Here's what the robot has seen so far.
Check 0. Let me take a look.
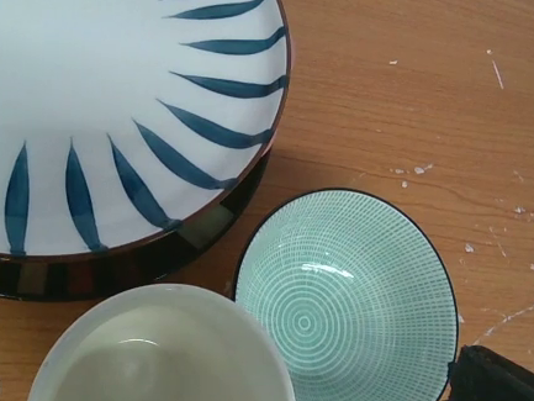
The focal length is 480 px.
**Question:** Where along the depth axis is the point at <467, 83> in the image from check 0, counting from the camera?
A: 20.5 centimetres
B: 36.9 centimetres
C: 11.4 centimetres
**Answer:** B

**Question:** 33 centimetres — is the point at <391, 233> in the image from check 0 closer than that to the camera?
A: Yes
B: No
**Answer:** A

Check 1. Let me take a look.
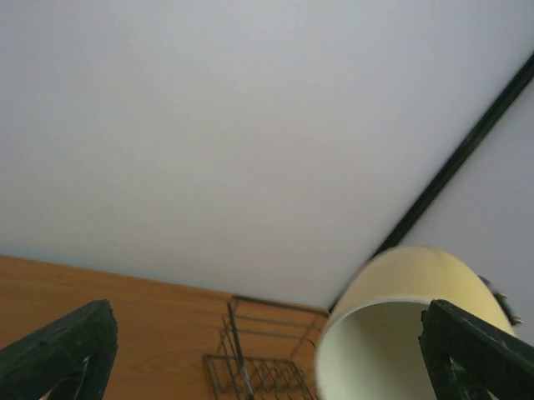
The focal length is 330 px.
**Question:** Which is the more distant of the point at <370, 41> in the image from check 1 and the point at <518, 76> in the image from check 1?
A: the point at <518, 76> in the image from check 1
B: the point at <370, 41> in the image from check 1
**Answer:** A

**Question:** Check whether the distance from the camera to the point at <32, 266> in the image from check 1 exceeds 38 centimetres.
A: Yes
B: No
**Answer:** A

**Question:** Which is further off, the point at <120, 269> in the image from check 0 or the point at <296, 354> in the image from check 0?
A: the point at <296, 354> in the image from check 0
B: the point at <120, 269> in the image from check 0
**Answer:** A

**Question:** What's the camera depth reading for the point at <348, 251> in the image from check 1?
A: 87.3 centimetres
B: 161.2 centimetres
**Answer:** A

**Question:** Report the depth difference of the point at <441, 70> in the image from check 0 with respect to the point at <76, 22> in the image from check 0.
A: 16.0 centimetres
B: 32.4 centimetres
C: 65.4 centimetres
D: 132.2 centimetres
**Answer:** A

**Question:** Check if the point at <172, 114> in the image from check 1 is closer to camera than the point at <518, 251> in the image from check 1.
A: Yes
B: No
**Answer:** A

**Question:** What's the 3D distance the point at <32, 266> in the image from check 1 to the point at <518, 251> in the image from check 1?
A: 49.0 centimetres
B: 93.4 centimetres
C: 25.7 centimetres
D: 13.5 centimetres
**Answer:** B

